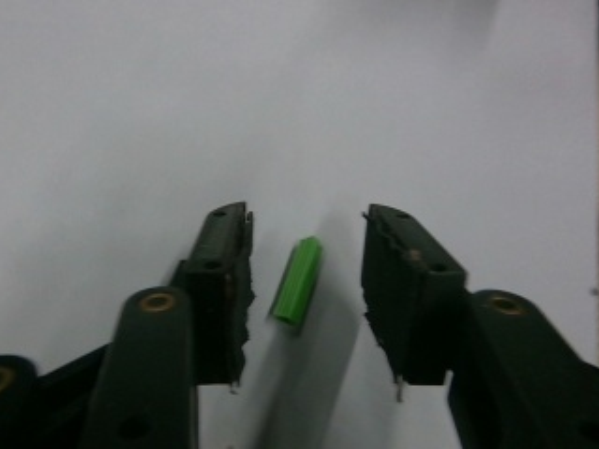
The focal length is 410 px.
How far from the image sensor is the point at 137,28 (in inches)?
5.87

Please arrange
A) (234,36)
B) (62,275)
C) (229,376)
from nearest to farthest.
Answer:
(229,376) → (62,275) → (234,36)

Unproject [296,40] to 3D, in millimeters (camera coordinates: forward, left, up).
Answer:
(161, 1, 73)

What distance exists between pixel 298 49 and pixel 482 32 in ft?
0.279

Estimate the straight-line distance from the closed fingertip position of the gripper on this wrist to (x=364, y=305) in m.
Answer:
0.024

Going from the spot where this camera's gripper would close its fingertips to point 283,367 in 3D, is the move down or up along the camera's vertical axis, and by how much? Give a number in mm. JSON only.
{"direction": "down", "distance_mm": 30}

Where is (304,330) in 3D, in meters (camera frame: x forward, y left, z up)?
(0.112, -0.001, -0.029)

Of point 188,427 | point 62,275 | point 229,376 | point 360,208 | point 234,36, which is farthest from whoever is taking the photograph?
point 234,36

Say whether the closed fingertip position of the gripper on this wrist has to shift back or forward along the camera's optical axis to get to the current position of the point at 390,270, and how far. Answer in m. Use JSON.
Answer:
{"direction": "back", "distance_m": 0.030}

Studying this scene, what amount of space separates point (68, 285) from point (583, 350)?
147 millimetres

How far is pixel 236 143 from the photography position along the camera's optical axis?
0.441 feet

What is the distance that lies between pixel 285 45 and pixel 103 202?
0.093m

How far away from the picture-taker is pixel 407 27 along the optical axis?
0.176 meters

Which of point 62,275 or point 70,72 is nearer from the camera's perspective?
point 62,275

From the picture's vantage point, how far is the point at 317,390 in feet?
0.346

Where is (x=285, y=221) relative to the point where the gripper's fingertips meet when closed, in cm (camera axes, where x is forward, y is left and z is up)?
(1.1, 0.6, 0.8)

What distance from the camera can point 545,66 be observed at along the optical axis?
0.591 ft

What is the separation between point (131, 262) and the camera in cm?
11.0

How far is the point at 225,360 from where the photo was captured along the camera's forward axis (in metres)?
0.074

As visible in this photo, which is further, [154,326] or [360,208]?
[360,208]

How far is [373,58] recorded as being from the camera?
0.164 meters

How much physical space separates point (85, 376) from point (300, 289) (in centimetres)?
6.1

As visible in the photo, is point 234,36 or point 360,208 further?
point 234,36

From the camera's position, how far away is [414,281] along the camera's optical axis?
0.242ft

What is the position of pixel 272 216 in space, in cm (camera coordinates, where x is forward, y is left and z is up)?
(12.5, 0.9, 0.3)

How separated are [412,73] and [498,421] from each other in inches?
5.45

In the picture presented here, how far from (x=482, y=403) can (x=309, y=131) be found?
101mm
